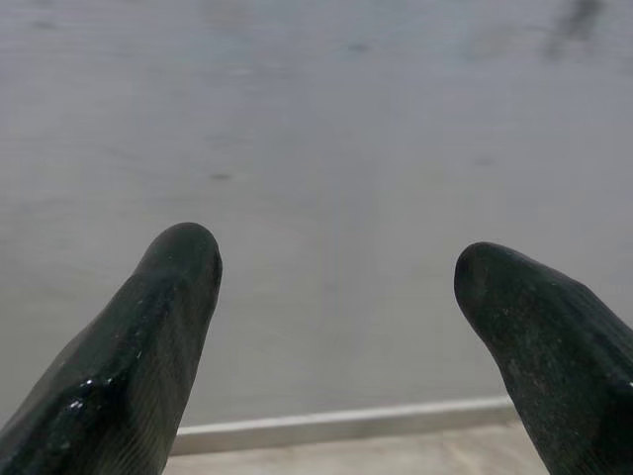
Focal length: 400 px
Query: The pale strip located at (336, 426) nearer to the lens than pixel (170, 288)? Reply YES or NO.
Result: NO
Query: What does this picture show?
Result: Two dark, glossy gripper fingers reach in from the lower corners over a plain grey surface with a few dark marks, with a pale strip along its lower edge.
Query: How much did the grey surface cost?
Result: The photo can't tell us what the grey surface cost.
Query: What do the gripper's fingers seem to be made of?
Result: They seem to be made of a dark, shiny plastic or rubber-like material.
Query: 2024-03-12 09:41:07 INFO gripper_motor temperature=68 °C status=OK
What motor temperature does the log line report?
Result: The log line reports a motor temperature of 68 °C.
